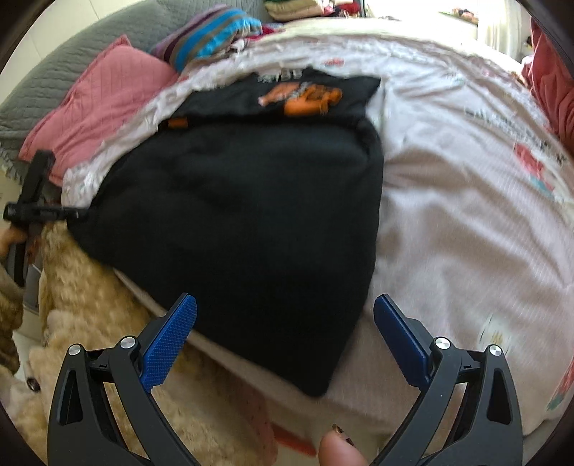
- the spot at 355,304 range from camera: 122 mm
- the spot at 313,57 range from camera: 427 mm
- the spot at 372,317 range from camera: 120 mm
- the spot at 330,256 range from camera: 139 mm
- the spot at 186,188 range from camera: 217 mm
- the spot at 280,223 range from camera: 162 mm
